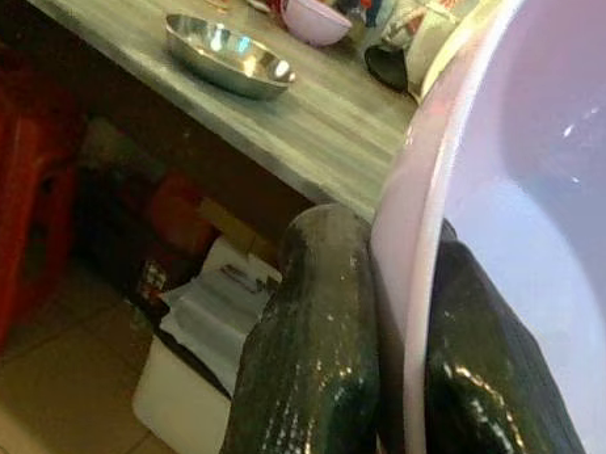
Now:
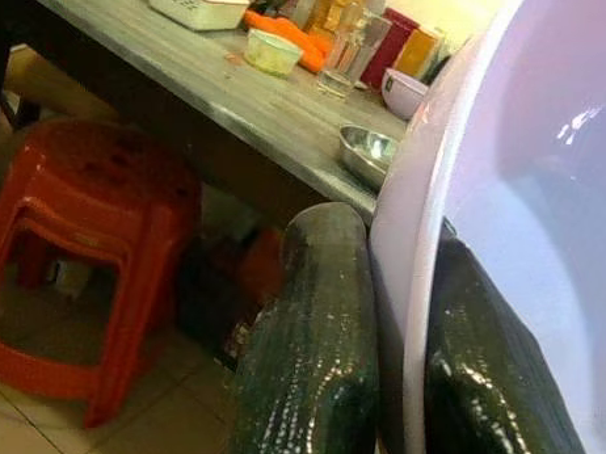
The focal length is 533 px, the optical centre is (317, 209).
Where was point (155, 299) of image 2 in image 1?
[28, 224]
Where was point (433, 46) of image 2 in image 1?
out of view
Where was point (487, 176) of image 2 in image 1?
moved
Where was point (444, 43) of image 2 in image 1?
out of view
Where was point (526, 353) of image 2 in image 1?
on the gripper
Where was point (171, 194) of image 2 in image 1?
[41, 111]
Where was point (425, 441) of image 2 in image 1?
on the gripper
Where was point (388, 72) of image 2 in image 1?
out of view
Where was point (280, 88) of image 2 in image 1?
out of view
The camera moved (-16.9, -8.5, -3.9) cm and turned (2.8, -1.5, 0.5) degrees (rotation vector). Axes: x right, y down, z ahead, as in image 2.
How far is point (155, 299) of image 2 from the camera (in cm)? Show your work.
In image 1: (28, 224)
Lens distortion: small
Corrected for the turn = (28, 224) rotated by (-2.8, 1.5, -0.5) degrees = (45, 252)
Disparity in x = 45 - 155 = -110 px
Pixels from centre = 45 - 317 = -272 px
Depth = (focal length · move right - pixels from centre · move ahead) / disparity = (533 · (-16.9) - (-272) · (-3.9)) / (-110) = (-9007.7 - 1060.8) / (-110) = -10068.5 / (-110) = 91.5 cm
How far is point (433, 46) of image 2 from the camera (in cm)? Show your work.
In image 1: out of view, so can't triangulate
Depth by eye ≈ 108.2 cm
